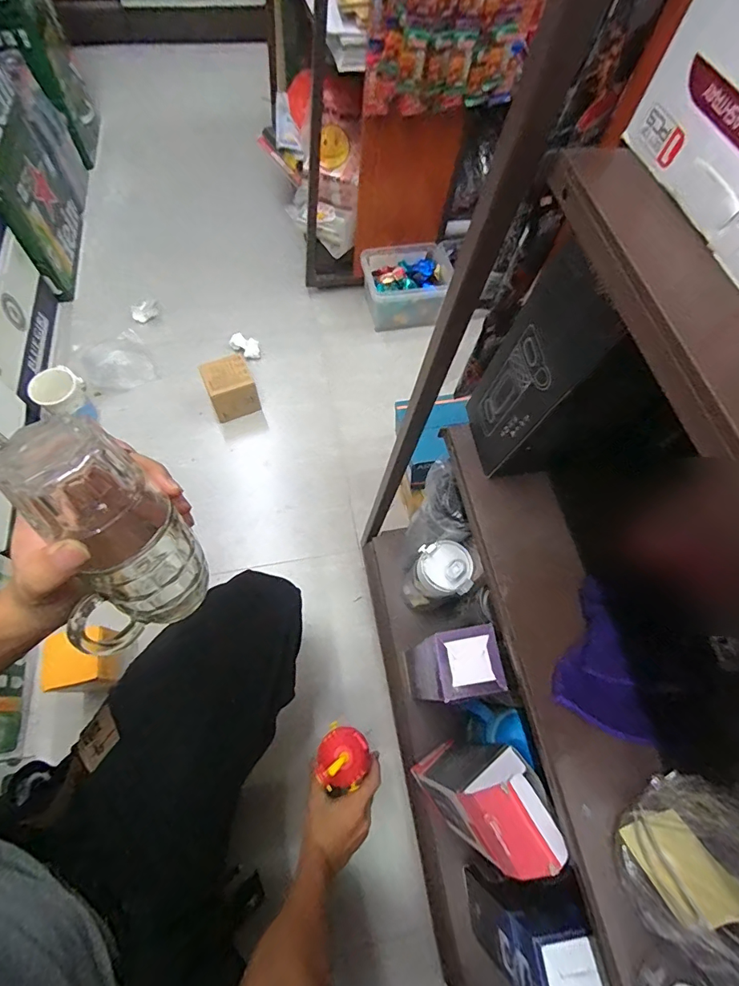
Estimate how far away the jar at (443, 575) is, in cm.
67.7
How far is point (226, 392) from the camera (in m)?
0.993
